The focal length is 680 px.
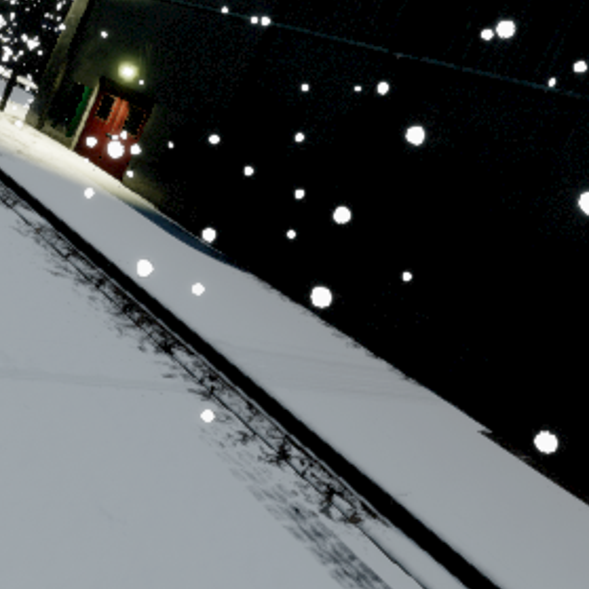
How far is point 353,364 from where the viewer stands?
1024 centimetres

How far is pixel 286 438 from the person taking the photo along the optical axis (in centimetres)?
684

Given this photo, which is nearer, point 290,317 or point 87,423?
point 87,423

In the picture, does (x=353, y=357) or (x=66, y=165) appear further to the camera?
(x=66, y=165)

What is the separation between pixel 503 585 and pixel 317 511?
1.44 metres

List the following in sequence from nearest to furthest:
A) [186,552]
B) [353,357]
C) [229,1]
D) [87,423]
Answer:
1. [186,552]
2. [87,423]
3. [353,357]
4. [229,1]

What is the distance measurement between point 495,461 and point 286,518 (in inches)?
167

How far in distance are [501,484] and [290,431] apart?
105 inches

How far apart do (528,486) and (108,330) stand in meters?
5.18

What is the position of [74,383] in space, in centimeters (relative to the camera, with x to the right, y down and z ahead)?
(-193, 75, 579)

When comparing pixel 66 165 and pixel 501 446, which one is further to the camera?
pixel 66 165

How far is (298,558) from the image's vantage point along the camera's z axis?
16.6 ft

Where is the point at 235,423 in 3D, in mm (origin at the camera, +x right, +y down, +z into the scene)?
(-622, 1220, 6760)

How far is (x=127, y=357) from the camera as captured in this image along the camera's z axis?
6.96 meters

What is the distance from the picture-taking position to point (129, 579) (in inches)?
155

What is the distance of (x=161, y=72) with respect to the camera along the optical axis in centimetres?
1670

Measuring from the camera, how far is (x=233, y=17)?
15.2 m

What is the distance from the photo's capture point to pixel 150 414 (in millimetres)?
5967

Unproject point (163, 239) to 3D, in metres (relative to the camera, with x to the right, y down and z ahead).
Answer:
(-2.51, -1.06, 12.46)

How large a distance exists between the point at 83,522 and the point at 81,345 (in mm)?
2776

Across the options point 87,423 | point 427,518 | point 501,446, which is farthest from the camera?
point 501,446

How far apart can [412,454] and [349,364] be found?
2648 millimetres

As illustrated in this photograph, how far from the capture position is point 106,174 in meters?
17.5
